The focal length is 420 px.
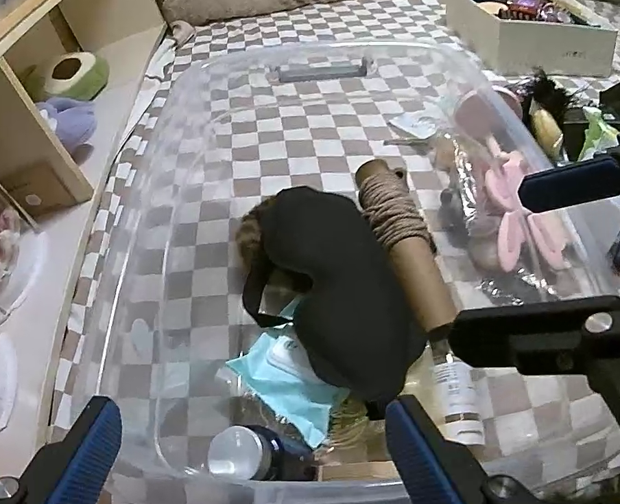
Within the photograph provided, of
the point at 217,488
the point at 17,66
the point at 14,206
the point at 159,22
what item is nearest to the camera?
the point at 217,488

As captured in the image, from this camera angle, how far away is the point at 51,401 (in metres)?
0.370

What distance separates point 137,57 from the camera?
0.851 m

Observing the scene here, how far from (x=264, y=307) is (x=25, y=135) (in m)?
0.373

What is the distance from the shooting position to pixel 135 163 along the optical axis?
60.0 centimetres

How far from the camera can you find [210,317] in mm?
423

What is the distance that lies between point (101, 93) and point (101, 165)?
28.0cm

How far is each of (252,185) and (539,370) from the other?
496mm

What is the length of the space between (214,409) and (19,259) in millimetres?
341

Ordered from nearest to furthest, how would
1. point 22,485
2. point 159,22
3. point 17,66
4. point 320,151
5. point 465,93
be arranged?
point 22,485, point 465,93, point 320,151, point 17,66, point 159,22

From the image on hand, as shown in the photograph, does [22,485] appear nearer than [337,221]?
Yes

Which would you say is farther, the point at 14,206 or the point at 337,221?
the point at 14,206

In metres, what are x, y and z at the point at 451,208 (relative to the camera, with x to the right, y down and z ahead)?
(0.172, -0.054, 0.492)

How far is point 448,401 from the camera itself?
305 millimetres

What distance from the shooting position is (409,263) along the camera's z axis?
1.259 feet

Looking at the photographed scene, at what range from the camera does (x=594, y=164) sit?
0.513 feet

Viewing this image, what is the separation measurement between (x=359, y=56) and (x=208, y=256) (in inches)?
10.85

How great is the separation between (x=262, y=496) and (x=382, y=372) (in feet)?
0.595

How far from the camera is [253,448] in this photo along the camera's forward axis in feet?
0.784

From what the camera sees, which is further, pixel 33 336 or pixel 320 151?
pixel 320 151

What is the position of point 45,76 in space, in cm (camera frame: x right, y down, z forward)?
(-51.0, -37.0, 67.6)

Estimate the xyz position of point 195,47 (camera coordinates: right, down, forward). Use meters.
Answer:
(-0.246, -0.476, 0.870)

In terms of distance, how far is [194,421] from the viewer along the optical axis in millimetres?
353
